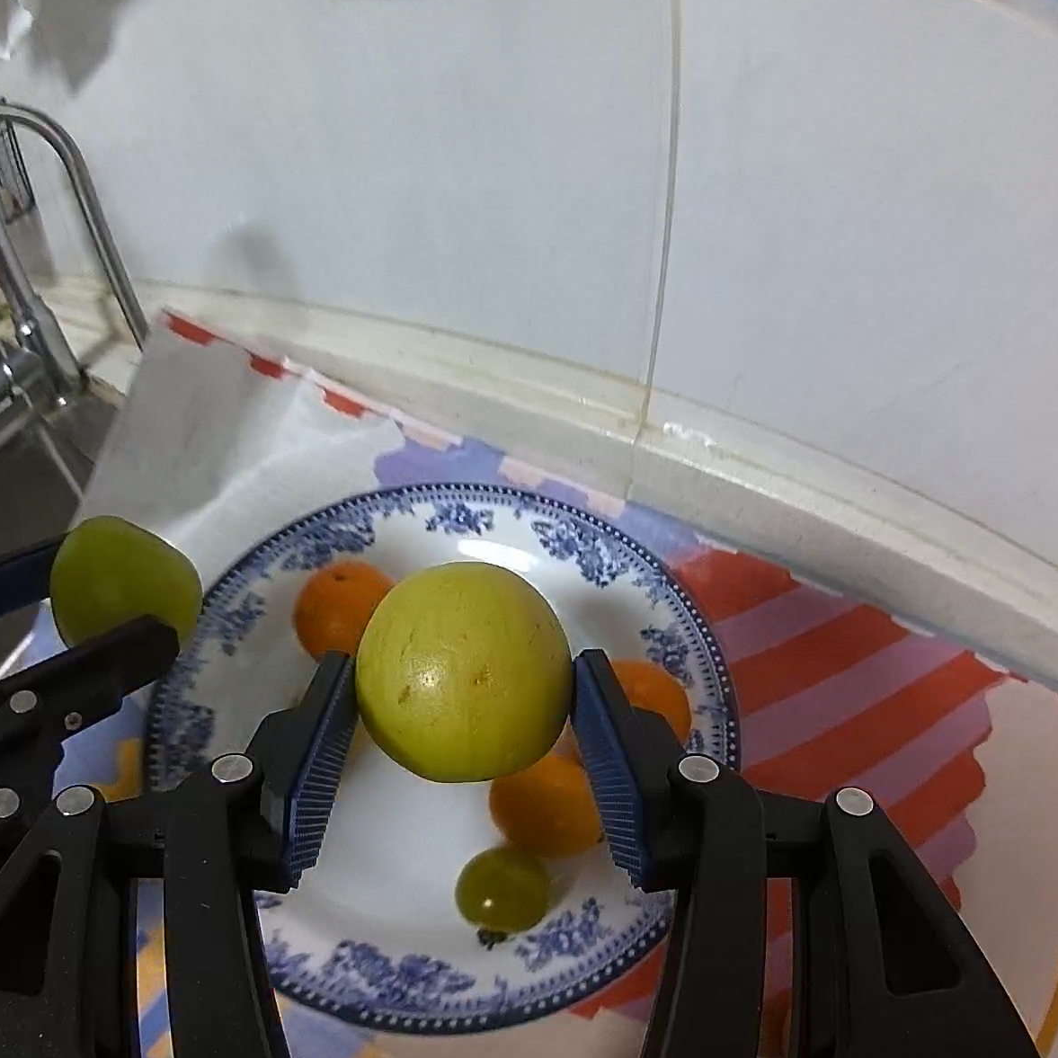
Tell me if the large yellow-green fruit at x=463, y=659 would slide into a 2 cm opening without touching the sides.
nope

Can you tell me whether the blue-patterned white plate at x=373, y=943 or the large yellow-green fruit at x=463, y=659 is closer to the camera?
The large yellow-green fruit is closer to the camera.

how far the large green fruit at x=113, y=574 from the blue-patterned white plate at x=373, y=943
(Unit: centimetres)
I'd say 13.6 cm.

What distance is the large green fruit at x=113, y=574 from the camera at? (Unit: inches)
Estimated at 5.2 in.

